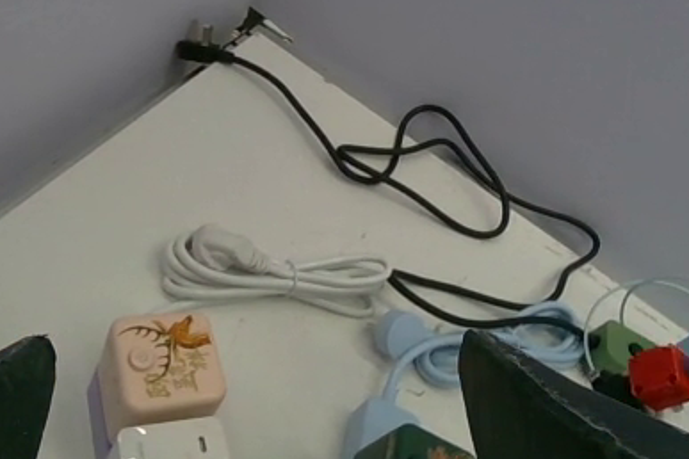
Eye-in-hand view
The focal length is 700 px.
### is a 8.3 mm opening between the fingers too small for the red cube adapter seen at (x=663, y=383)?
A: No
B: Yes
B

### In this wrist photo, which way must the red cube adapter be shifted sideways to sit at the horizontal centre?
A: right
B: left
B

